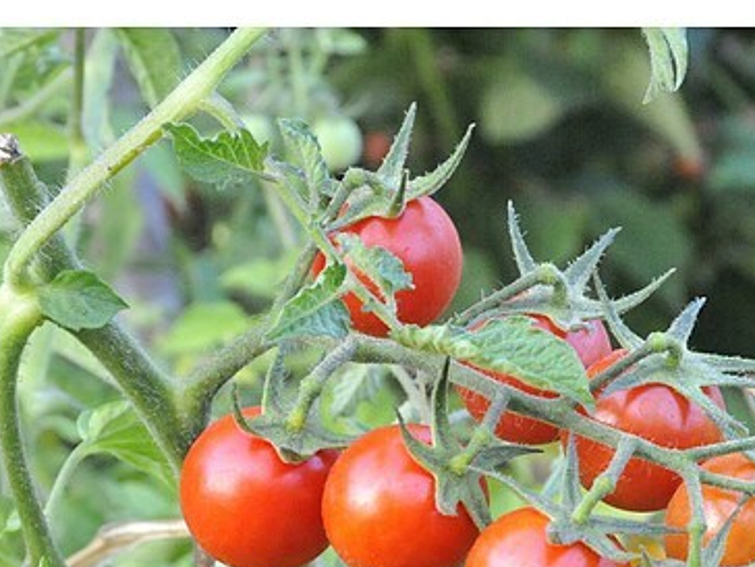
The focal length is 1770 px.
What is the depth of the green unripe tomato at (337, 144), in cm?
107.0
